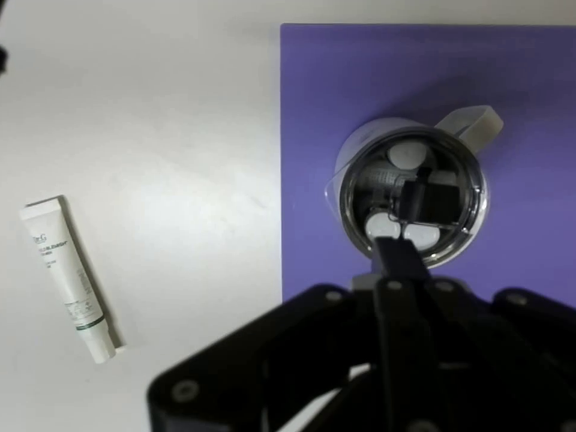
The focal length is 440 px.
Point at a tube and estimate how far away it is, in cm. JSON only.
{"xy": [68, 272], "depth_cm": 35.8}
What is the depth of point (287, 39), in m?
0.319
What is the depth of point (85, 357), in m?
0.398
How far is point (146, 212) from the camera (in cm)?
35.9
